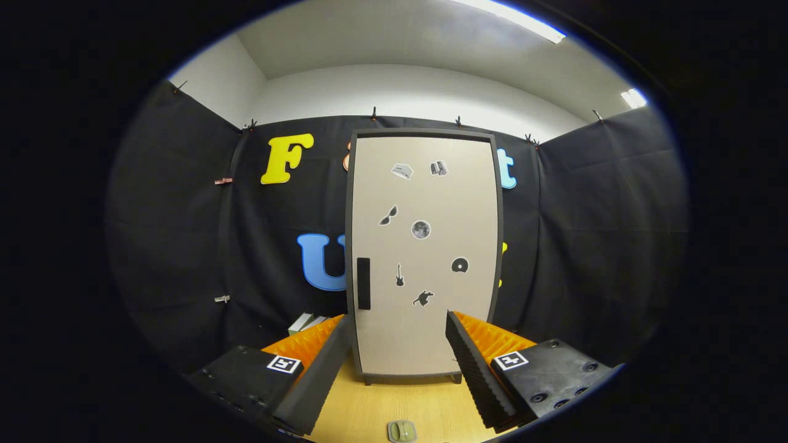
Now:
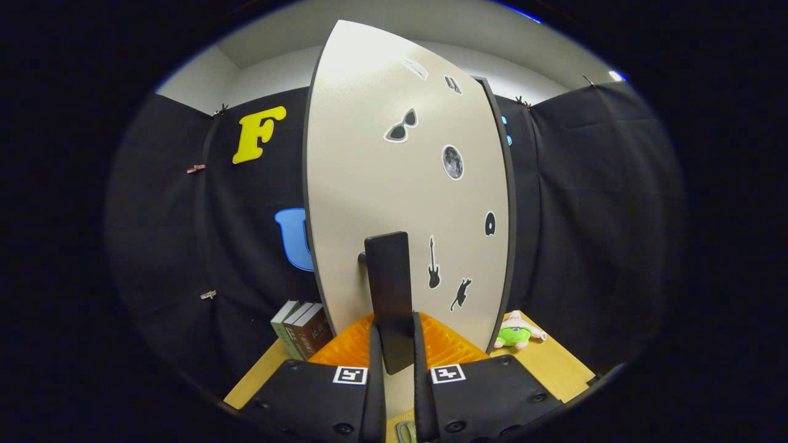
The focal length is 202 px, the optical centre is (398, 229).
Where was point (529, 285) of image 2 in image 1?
[522, 314]
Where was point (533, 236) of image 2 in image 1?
[528, 270]
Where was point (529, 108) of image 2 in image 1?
[537, 147]
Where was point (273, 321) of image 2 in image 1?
[291, 329]
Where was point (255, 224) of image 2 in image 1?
[277, 242]
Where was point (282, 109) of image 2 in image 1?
[310, 137]
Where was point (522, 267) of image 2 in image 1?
[515, 297]
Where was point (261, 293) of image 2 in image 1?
[275, 304]
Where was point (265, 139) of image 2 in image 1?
[292, 165]
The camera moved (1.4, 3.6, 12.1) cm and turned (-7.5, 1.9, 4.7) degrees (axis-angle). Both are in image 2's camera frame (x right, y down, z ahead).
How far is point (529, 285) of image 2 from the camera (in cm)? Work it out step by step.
Same point in image 1: (522, 314)
Lens distortion: too large to triangulate
Depth ≈ 97.2 cm
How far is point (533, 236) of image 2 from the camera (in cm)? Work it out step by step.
Same point in image 1: (528, 270)
Lens distortion: too large to triangulate
Depth ≈ 91.9 cm
